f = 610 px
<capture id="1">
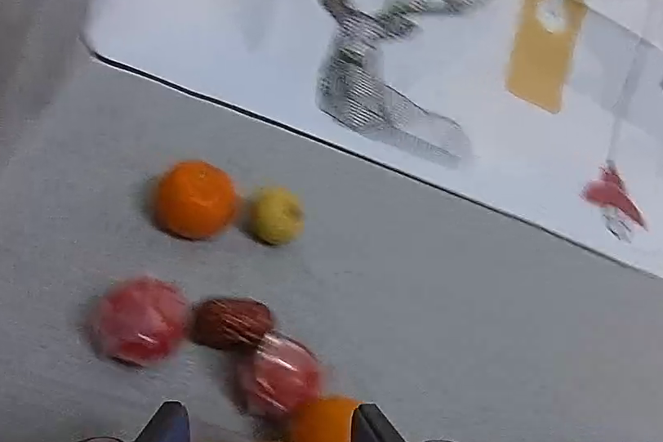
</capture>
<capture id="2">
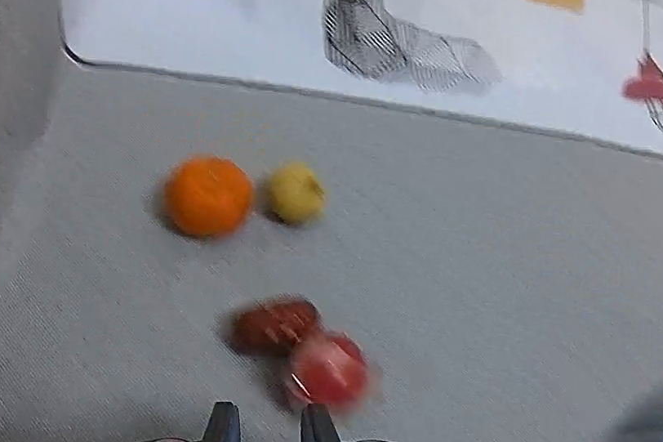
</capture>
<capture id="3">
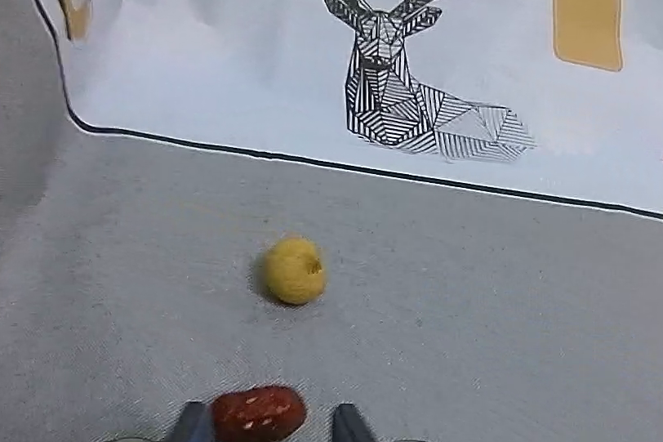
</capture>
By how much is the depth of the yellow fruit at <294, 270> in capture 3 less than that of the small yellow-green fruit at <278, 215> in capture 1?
3.7 centimeters.
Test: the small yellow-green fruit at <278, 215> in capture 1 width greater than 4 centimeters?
No.
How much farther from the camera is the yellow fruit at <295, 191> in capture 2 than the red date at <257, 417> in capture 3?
6.6 centimeters.
